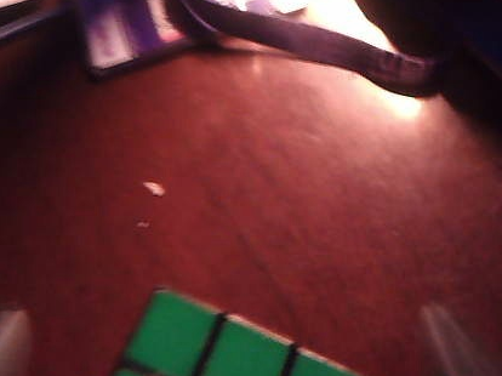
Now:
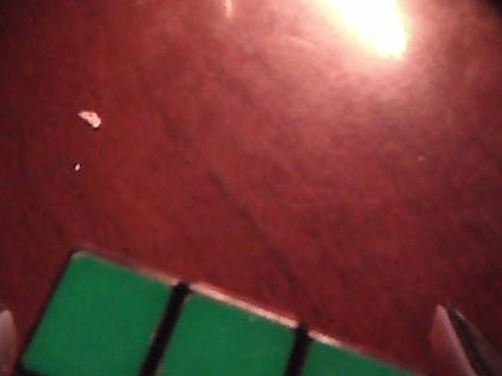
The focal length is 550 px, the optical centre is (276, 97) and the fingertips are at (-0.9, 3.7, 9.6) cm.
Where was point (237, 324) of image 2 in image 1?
[255, 341]
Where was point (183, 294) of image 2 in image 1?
[222, 320]
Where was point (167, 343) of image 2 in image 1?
[212, 350]
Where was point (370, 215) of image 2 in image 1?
[355, 274]
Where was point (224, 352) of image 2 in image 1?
[247, 356]
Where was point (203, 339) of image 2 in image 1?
[235, 347]
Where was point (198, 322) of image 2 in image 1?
[231, 338]
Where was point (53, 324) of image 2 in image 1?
[144, 334]
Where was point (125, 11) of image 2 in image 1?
[182, 106]
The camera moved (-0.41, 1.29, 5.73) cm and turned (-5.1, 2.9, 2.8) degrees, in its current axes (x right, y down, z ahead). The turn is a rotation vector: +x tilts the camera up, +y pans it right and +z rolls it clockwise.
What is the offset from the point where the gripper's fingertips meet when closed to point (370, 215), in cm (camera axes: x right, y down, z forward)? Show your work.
Match in image 1: (355, 274)
Lens distortion: small
Without the rotation = (355, 274) rotated by (5.1, -2.9, -2.8) degrees = (332, 217)
Shift in x = 332 - 370 = -38 px
Pixels from centre = 332 - 276 = 56 px
Depth = (focal length × move right - pixels from centre × move ahead) / shift = (550 × (-0.41) - 56 × 5.73) / (-38) = (-225.5 - 320.88) / (-38) = -546.38 / (-38) = 14.4 cm
Right of the camera = (x - centre x) × depth / focal length = (370 - 276) × 14.4 / 550 = 2.5 cm
Down from the camera = (y - centre y) × depth / focal length = (215 - 97) × 14.4 / 550 = 3.1 cm
From the fingertips = (right, down, depth) - fingertips = (2.5, 3.1, 14.4) - (-0.9, 3.7, 9.6) = (3.4, -0.6, 4.8) cm
If I closed now, would that point be between the fingertips? no
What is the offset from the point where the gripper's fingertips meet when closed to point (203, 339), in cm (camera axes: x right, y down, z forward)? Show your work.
Match in image 1: (235, 347)
Lens distortion: small
Without the rotation = (235, 347) rotated by (5.1, -2.9, -2.8) degrees = (220, 293)
Shift in y = 293 - 339 = -46 px
Pixels from centre = 293 - 97 = 196 px
Depth = (focal length × move down - pixels from centre × move ahead) / shift = (550 × 1.29 - 196 × 5.73) / (-46) = (709.5 - 1123.08) / (-46) = -413.58 / (-46) = 9.0 cm
Right of the camera = (x - centre x) × depth / focal length = (203 - 276) × 9.0 / 550 = -1.2 cm
Down from the camera = (y - centre y) × depth / focal length = (339 - 97) × 9.0 / 550 = 4.0 cm
From the fingertips = (right, down, depth) - fingertips = (-1.2, 4.0, 9.0) - (-0.9, 3.7, 9.6) = (-0.3, 0.3, -0.6) cm
If I closed now, would that point be between the fingertips? yes
